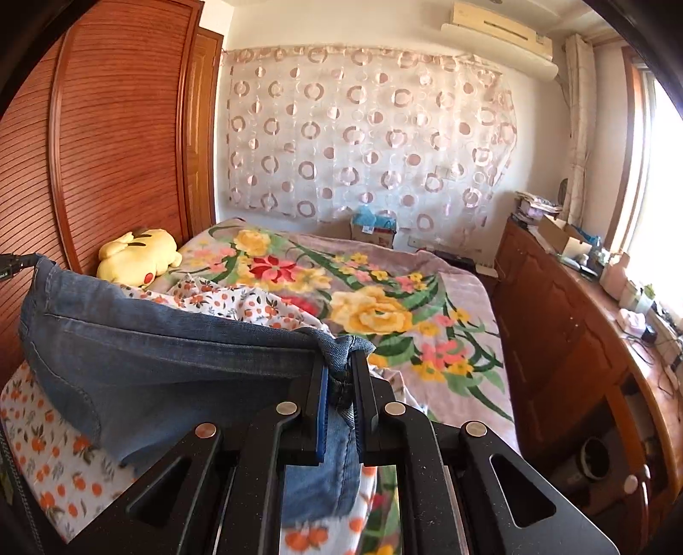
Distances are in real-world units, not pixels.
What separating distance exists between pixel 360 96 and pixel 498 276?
159.8cm

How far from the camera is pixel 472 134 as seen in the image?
1416 mm

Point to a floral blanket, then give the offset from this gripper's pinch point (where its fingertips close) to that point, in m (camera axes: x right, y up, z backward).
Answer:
(384, 316), offset (0.148, -0.043, -0.745)

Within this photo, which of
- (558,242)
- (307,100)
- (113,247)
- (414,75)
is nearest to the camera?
(113,247)

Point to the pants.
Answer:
(171, 367)

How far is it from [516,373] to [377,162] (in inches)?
63.73

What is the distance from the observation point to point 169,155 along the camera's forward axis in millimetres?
907

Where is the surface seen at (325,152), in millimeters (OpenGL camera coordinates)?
(-105, 993, -1713)

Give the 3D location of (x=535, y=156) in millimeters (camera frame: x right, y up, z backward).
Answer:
(1429, 988, -1359)

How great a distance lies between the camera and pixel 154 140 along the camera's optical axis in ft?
2.56

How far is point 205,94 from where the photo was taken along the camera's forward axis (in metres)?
1.40

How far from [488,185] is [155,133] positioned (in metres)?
1.99

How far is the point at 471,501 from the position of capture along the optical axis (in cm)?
4.9

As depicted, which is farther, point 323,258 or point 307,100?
point 307,100

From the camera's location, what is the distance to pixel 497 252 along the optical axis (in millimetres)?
1776

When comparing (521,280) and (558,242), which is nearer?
(558,242)

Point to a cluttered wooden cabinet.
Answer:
[576, 333]

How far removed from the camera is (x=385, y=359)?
717 millimetres

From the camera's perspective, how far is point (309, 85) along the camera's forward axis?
1454mm

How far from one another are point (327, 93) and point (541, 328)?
1.97 meters
